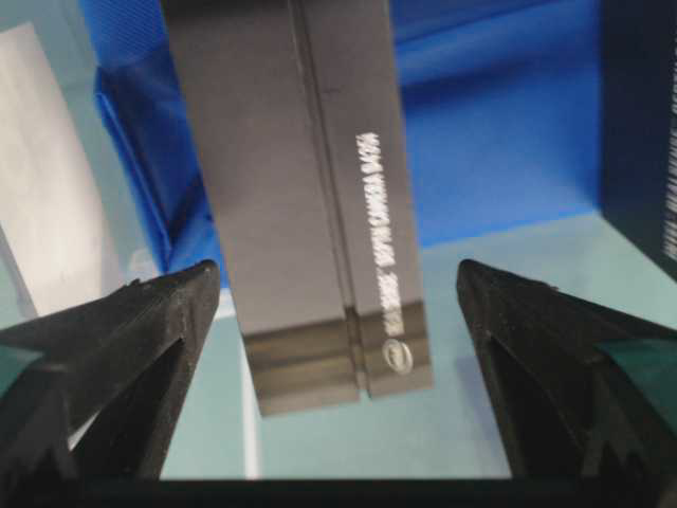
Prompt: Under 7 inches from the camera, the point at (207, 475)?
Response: no

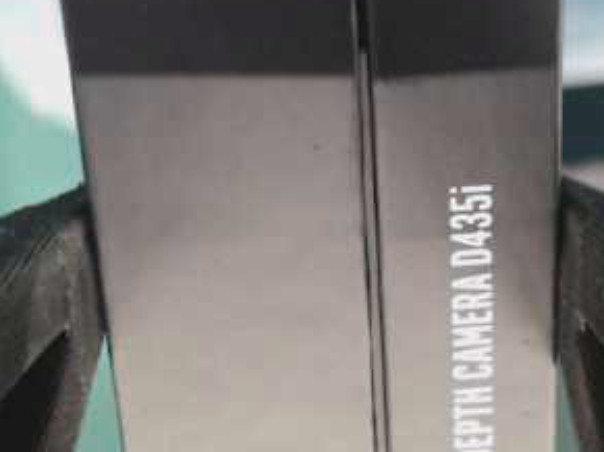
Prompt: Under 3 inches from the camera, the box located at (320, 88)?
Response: no

